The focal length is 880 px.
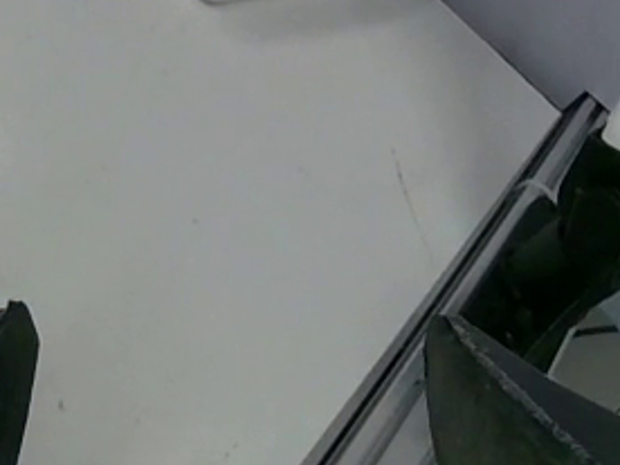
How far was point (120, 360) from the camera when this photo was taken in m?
0.448

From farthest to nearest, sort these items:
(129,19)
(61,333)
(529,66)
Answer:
1. (529,66)
2. (129,19)
3. (61,333)

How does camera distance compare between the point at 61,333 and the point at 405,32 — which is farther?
the point at 405,32

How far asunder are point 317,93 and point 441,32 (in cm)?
18.8

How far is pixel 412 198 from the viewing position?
637mm

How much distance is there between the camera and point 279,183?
22.67 inches

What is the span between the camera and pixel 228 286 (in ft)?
1.675

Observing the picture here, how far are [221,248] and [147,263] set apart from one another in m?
0.051

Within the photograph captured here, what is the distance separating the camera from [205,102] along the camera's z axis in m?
0.581

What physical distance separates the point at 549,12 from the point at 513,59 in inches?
2.36

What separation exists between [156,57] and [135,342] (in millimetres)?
212

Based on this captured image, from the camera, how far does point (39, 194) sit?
0.476m

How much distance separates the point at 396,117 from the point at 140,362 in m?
0.314

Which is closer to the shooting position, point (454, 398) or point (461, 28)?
point (454, 398)

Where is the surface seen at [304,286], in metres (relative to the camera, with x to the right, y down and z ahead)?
(-0.004, 0.033, 0.541)

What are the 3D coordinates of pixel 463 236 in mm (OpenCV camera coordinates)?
(110, 3, 644)

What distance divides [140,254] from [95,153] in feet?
0.228

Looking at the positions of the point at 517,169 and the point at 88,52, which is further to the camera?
the point at 517,169

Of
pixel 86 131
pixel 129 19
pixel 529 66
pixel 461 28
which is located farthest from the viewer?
pixel 529 66

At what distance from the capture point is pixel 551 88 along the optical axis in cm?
86.6

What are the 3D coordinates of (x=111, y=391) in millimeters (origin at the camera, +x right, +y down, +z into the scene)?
(-100, 80, 437)

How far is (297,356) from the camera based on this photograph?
509 mm

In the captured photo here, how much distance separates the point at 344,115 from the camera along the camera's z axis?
0.648 metres
